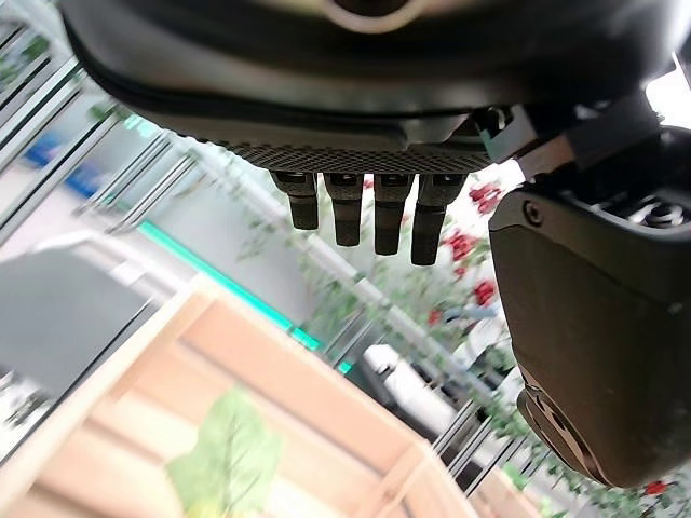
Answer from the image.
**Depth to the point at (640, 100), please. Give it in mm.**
About 51 mm from the camera.

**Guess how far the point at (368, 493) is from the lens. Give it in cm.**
Maybe 39 cm.

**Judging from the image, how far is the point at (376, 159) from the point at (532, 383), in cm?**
7 cm or so.

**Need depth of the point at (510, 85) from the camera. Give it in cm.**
5 cm.

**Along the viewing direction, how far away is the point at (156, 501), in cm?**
Roughly 25 cm.

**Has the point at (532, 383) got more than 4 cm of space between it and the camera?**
yep

